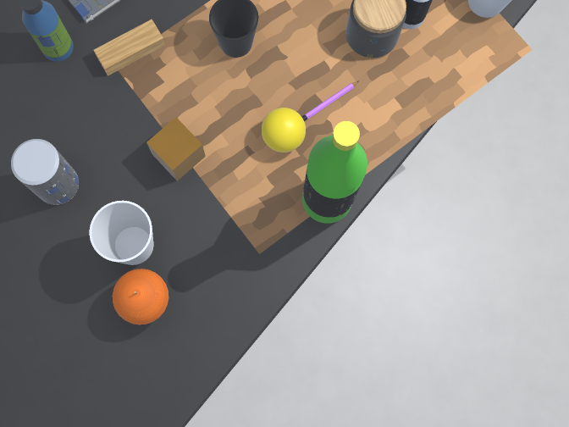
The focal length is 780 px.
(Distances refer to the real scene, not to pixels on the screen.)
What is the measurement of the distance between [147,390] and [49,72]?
1.695ft

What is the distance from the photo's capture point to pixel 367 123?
120.7 cm

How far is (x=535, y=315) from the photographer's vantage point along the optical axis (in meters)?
1.76

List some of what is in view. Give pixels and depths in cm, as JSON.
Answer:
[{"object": "cup", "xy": [234, 25], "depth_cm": 122.9}, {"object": "bottle", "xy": [46, 29], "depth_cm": 112.1}]

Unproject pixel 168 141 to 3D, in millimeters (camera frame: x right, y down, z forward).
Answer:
(-169, -105, 1134)

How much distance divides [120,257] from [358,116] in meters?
0.42

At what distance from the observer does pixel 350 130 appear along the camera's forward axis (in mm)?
886

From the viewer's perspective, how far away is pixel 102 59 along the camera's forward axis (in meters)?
1.19

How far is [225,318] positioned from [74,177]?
12.06 inches

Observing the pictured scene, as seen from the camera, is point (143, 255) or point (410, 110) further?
point (410, 110)

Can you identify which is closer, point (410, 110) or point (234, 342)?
point (234, 342)

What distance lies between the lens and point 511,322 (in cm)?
175.3

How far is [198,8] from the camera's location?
1246 millimetres

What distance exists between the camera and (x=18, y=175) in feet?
3.45

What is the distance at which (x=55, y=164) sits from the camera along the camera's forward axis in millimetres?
1057

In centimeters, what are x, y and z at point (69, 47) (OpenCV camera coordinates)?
(-33.6, -26.0, 121.0)

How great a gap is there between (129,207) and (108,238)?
72 mm
